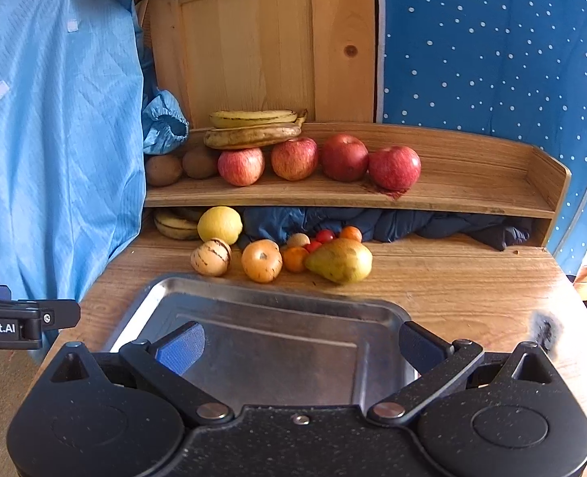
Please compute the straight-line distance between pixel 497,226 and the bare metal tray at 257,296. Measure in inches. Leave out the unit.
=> 14.1
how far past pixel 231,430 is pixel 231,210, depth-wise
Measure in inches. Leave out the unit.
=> 14.1
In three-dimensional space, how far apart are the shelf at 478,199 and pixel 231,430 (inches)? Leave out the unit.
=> 16.9
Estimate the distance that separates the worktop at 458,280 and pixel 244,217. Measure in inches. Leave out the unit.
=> 11.8
